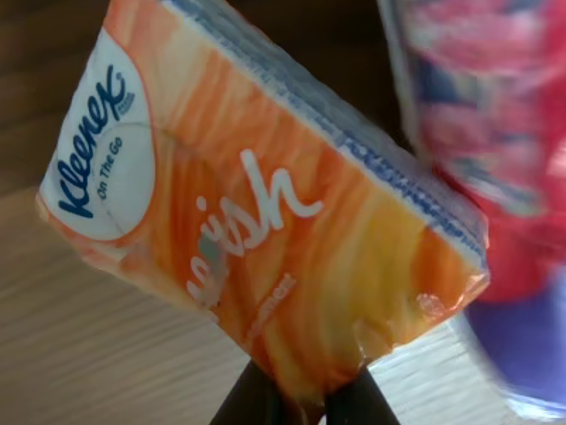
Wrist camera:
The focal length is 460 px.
The camera sees the point at (x=112, y=109) at a depth of 7.8cm.
The camera sees the point at (x=268, y=350) at a depth of 7.4cm.
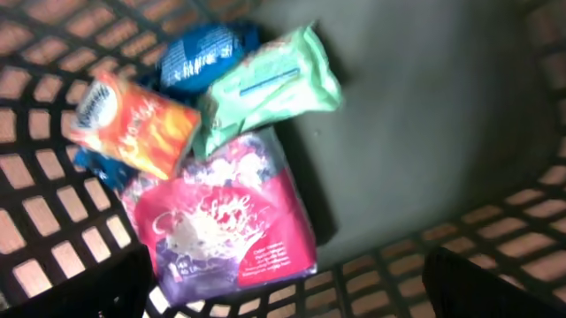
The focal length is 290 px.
The camera sees the point at (x=267, y=66) at a depth of 20.7cm.
The camera sees the point at (x=552, y=253) at a depth of 17.0cm.
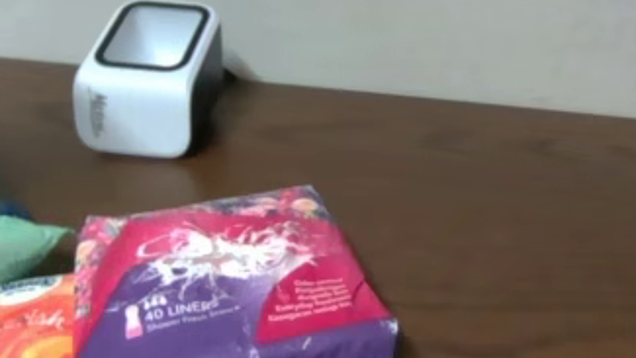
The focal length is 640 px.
The camera sees the point at (x=503, y=327) at a depth of 34.2cm.
The camera sees the point at (x=302, y=227) at a depth of 31.6cm.
